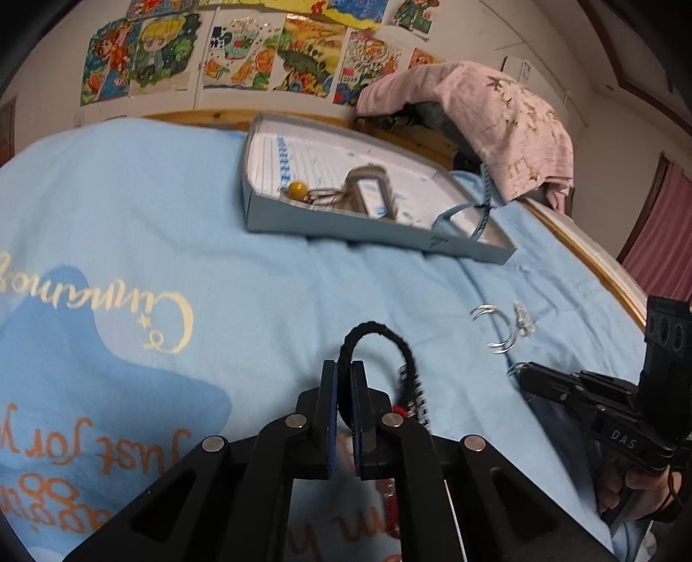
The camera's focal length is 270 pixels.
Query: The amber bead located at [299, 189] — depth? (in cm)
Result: 21.4
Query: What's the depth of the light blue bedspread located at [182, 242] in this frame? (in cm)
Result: 16.1
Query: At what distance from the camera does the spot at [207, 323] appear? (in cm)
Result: 13.9
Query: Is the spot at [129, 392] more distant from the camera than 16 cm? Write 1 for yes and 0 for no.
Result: 0
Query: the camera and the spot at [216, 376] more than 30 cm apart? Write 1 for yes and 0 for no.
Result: 0
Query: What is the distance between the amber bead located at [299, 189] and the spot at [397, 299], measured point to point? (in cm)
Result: 12.5
